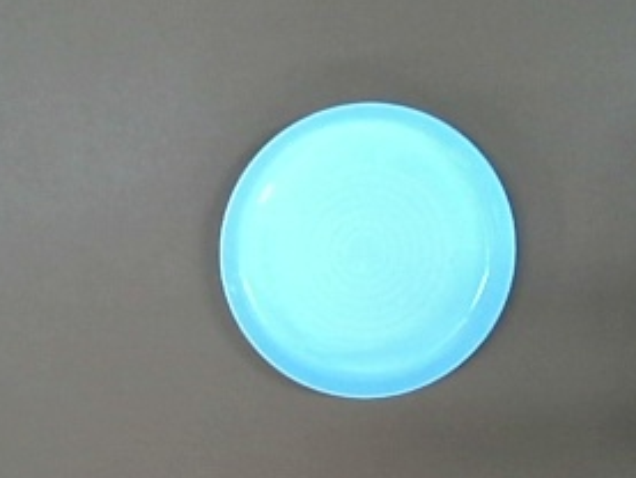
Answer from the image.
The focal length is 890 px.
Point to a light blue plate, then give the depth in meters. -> (368, 251), 0.58 m
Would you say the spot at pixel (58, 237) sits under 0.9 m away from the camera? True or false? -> true
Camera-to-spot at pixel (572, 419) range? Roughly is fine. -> around 0.59 m
